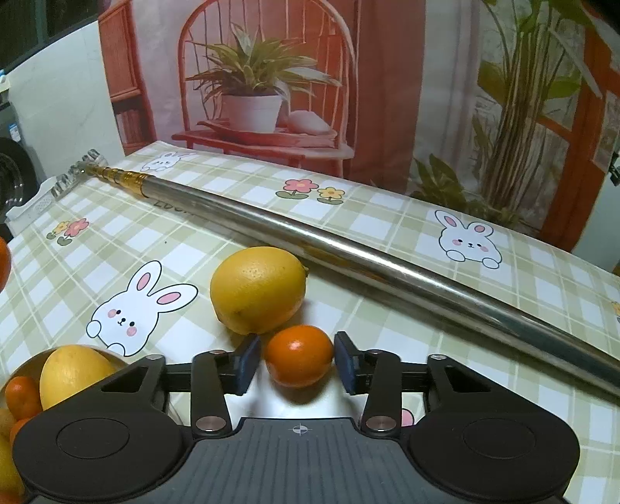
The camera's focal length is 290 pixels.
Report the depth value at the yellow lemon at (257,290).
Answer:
~16.0 cm.
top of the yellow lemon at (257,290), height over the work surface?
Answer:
~4.9 cm.
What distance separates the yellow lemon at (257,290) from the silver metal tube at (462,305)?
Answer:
~13.3 cm.
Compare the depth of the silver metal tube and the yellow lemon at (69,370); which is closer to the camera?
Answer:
The yellow lemon.
